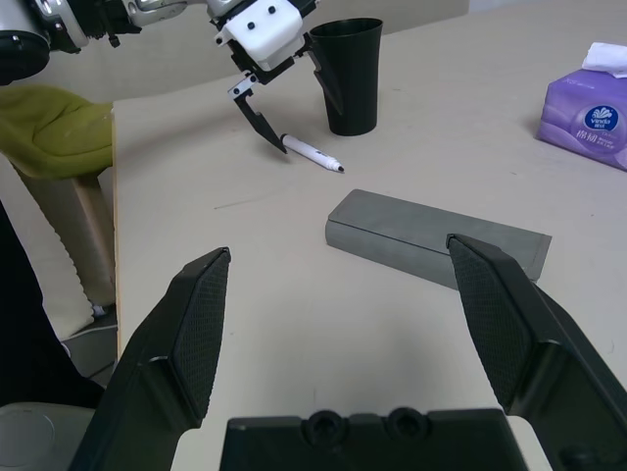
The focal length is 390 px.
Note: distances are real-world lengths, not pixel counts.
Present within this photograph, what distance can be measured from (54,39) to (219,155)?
7.98 inches

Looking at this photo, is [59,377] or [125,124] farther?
[59,377]

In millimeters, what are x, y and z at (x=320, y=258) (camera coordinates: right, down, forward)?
(11, 20, 319)

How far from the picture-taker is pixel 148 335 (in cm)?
8.5

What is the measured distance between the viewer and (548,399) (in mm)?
81

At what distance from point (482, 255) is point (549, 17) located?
2.955 ft

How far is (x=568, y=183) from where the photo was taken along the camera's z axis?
13.63 inches

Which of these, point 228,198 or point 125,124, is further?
point 125,124

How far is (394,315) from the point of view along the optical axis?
0.263 meters

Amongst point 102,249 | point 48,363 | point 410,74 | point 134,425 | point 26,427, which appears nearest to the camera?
point 134,425

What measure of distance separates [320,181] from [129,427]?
356mm

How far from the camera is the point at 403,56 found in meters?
0.691

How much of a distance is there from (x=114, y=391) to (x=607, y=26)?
0.904m

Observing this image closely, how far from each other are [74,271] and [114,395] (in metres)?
1.305

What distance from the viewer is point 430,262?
274 millimetres

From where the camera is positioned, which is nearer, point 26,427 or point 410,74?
point 26,427

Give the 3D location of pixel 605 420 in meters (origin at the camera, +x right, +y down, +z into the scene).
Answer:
(0.051, 0.032, 0.065)

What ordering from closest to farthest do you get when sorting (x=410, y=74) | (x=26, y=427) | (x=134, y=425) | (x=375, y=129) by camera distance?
(x=134, y=425), (x=26, y=427), (x=375, y=129), (x=410, y=74)

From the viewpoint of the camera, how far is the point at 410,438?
60 mm

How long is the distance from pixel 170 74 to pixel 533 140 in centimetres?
104.7

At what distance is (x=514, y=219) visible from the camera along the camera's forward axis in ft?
1.050

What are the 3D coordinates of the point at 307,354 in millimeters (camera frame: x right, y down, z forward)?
(-1, 78, 250)

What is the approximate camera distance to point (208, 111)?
0.621 m
